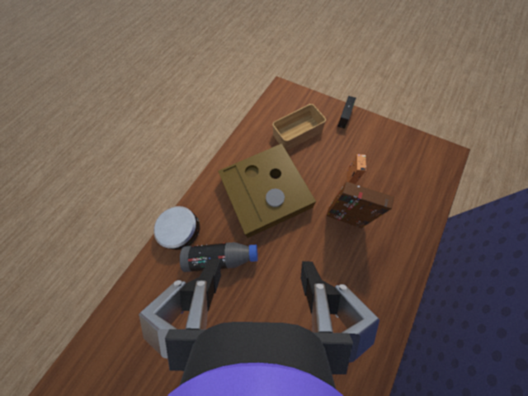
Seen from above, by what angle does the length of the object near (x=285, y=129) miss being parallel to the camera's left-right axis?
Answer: approx. 29°
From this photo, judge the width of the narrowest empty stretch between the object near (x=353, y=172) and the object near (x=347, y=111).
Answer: approx. 5 inches
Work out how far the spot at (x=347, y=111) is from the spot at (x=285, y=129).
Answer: approx. 6 inches
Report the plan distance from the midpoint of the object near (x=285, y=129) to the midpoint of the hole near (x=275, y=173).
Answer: approx. 6 inches
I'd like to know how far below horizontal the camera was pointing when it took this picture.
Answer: approx. 68°
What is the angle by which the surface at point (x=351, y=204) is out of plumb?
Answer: approx. 0°
